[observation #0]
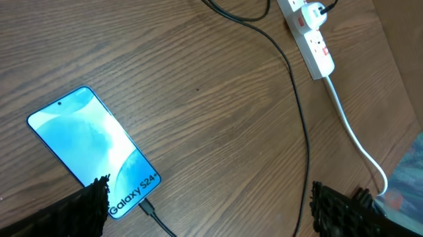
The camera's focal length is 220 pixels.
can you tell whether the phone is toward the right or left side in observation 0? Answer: left
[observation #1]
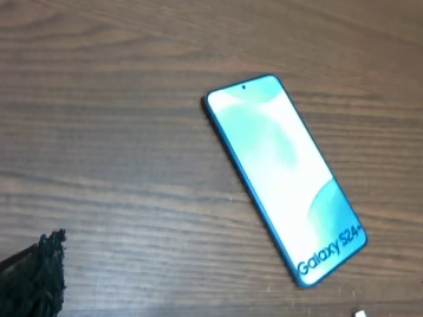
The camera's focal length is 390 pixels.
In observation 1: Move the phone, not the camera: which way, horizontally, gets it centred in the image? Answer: left
